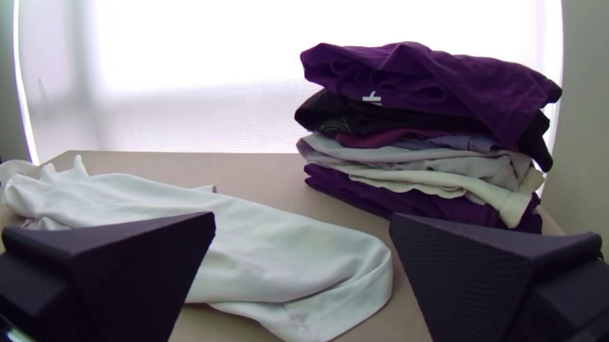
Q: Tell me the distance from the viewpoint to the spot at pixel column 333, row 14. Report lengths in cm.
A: About 53.7 cm.
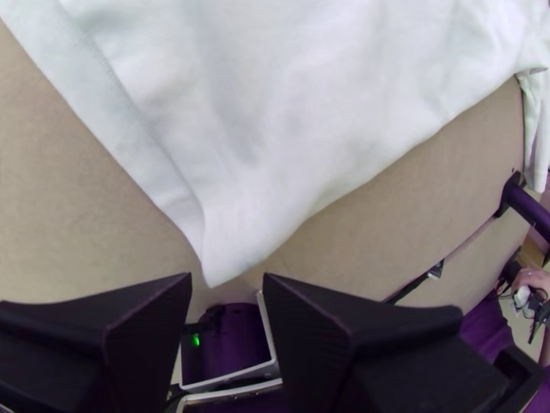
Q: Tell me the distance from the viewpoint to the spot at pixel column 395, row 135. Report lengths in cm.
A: About 13.4 cm.
